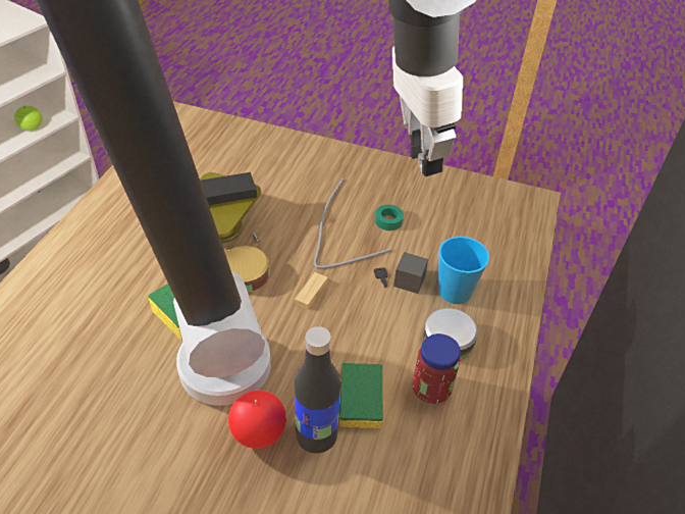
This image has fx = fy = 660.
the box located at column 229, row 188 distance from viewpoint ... 119.3 centimeters
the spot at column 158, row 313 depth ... 108.1 centimeters
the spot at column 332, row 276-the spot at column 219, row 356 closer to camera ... the spot at column 219, row 356
